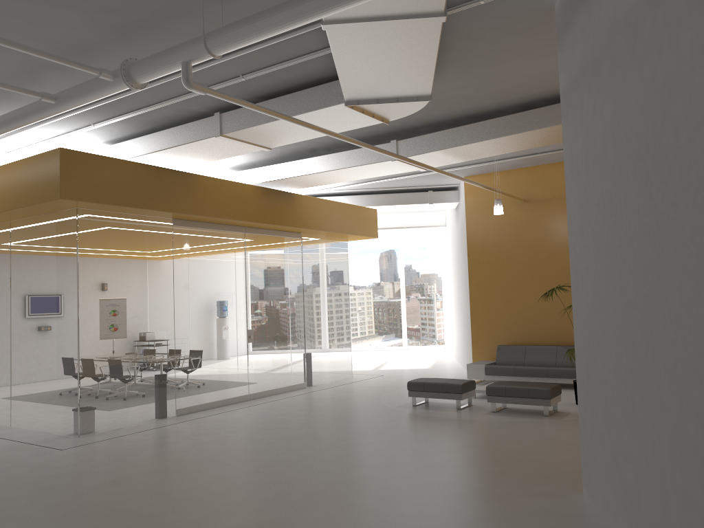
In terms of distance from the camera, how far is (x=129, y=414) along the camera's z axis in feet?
30.6

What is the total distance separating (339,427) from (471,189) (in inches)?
276

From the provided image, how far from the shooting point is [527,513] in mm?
4994

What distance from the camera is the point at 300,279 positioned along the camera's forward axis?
13.0m

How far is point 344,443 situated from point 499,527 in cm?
326

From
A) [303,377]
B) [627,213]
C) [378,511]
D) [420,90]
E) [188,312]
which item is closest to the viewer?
[627,213]

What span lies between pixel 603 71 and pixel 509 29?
201 centimetres

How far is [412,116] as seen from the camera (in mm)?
9077

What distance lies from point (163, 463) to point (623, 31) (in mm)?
6305

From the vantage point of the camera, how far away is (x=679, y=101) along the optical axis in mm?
3333

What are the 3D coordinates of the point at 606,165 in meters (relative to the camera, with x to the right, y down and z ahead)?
(1.89, -0.73, 4.51)

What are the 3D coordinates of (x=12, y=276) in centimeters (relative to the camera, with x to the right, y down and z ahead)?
(-546, 20, 978)

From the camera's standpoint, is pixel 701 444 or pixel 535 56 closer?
pixel 701 444

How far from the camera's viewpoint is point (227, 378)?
1106 centimetres

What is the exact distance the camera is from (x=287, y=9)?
4706 mm

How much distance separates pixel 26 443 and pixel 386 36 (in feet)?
23.7

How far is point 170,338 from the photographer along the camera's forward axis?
33.0 feet

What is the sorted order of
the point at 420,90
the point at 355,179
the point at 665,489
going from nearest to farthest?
the point at 665,489, the point at 420,90, the point at 355,179

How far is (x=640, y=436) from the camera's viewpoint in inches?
161

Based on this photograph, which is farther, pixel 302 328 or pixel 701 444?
pixel 302 328

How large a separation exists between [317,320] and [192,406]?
3.78 metres

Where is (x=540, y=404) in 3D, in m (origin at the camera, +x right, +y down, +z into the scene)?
(2.77, 2.07, 8.99)

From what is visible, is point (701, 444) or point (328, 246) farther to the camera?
point (328, 246)
